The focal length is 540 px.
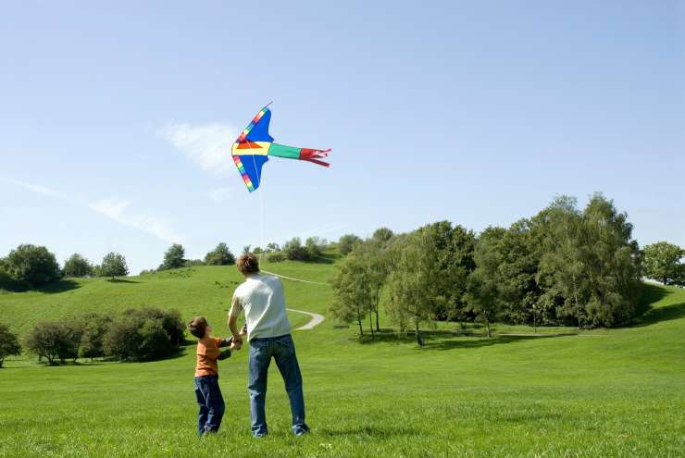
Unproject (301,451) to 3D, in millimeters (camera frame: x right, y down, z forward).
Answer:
(-571, 3090, 7465)

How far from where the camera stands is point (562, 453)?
7031 mm

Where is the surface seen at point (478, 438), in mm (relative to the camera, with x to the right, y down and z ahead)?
(2076, 3203, 8250)

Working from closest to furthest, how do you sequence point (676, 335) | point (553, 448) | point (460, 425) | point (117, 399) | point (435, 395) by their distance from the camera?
point (553, 448), point (460, 425), point (435, 395), point (117, 399), point (676, 335)

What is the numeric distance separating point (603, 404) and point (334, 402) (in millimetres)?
8077

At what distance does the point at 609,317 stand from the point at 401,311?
2952 cm

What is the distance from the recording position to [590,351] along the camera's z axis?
2197 inches

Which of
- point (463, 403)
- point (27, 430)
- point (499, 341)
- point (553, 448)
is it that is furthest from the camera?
point (499, 341)

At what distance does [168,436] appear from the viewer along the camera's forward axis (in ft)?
31.3

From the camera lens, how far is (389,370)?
4969cm

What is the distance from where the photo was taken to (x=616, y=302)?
73.8 m

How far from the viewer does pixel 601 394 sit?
19.9m

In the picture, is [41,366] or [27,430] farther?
[41,366]

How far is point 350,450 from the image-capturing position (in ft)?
24.3

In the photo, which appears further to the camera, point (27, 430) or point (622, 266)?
point (622, 266)

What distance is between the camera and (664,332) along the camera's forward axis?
5772 cm

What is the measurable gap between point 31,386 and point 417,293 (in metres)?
46.1

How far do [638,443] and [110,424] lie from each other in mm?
11073

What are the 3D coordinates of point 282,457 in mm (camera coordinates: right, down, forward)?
(-777, 2977, 7016)

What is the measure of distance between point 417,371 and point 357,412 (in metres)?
36.0

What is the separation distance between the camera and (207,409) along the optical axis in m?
10.1

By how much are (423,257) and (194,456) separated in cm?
6950
